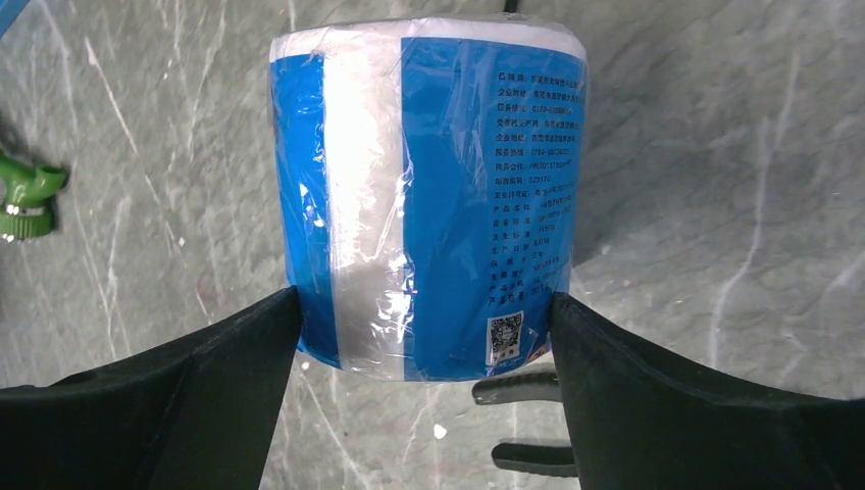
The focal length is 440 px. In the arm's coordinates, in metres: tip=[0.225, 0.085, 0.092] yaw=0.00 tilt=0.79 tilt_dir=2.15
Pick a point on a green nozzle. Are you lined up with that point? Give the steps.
Green nozzle: pixel (34, 184)
Spot straight below the gripper: (423, 298)
Gap right in the picture ≈ -0.434 m
Gap up in the picture ≈ 0.013 m
Picture right, in the arm's axes = (cos(yaw), sin(yaw)) = (cos(0.00), sin(0.00)) = (1.000, 0.000)
Picture up, in the arm's axes = (-sin(yaw), cos(yaw)) = (0.000, 1.000)
Move = gap right · picture right + gap up · picture up = -0.434 · (1.000, 0.000) + 0.013 · (0.000, 1.000) = (-0.434, 0.013) m
New position = tip + move = (0.225, 0.085) + (-0.434, 0.013) = (-0.209, 0.098) m
Distance to move = √((-0.434)² + 0.013²) = 0.434 m
Lined up (within 0.02 m)? 0.434 ≥ 0.02, so no
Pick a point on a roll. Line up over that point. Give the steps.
Roll: pixel (430, 106)
Spot straight below the gripper: (423, 298)
Gap right in the picture ≈ 0.018 m
Gap up in the picture ≈ 0.060 m
Picture right, in the arm's axes = (cos(yaw), sin(yaw)) = (cos(0.00), sin(0.00)) = (1.000, 0.000)
Picture up, in the arm's axes = (-sin(yaw), cos(yaw)) = (0.000, 1.000)
Move = gap right · picture right + gap up · picture up = 0.018 · (1.000, 0.000) + 0.060 · (0.000, 1.000) = (0.018, 0.060) m
New position = tip + move = (0.225, 0.085) + (0.018, 0.060) = (0.243, 0.145) m
Distance to move = √(0.018² + 0.060²) = 0.063 m
Lined up already (within 0.02 m)? 0.063 ≥ 0.02, so no
